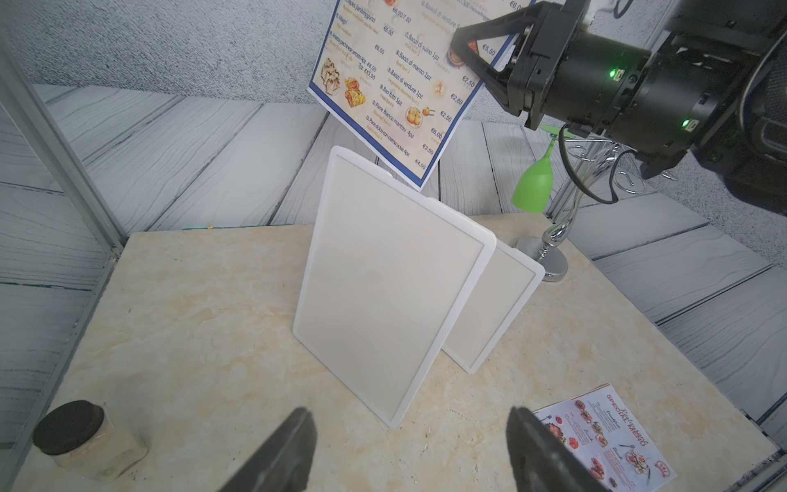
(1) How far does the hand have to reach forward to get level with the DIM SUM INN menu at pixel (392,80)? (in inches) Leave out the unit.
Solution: 10.4
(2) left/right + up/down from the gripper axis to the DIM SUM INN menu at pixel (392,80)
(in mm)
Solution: left 11 / up 115
